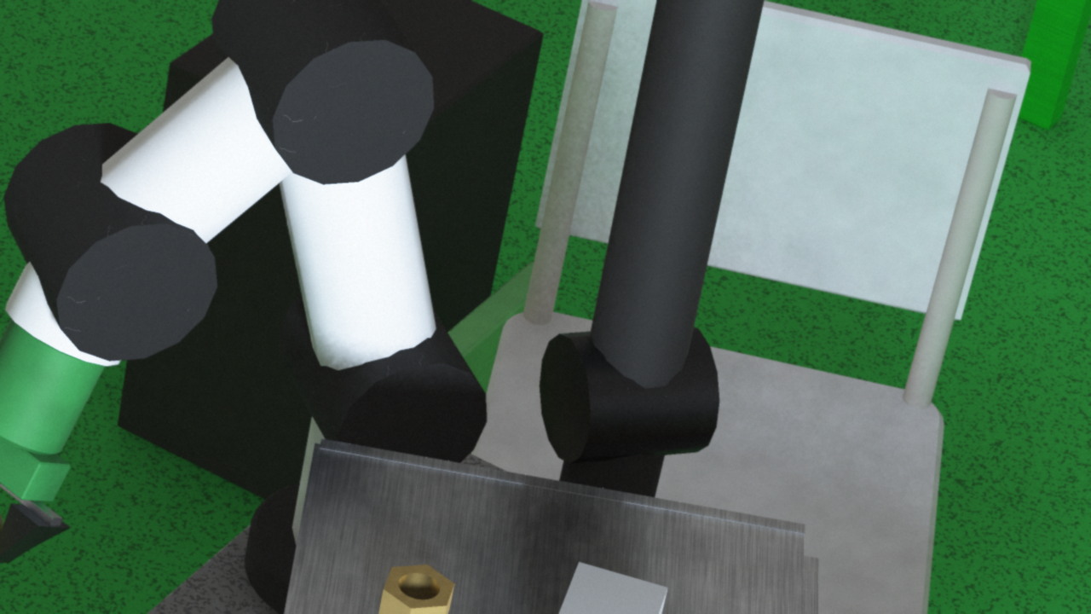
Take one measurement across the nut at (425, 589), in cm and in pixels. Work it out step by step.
Real span ≈ 4.1 cm
Opposite edges: (383, 589), (453, 589)
Apparent span = 453 - 383 = 70 px
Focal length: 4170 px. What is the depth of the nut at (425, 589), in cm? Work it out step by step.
Depth = focal length × real span / apparent span = 4170 × 4.1 / 70 = 244.2 cm
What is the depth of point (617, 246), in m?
2.751
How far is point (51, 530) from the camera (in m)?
2.740
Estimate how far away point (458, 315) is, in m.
4.622
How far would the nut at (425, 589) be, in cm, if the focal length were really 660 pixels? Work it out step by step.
Depth = focal length × real span / apparent span = 660 × 4.1 / 70 = 38.7 cm
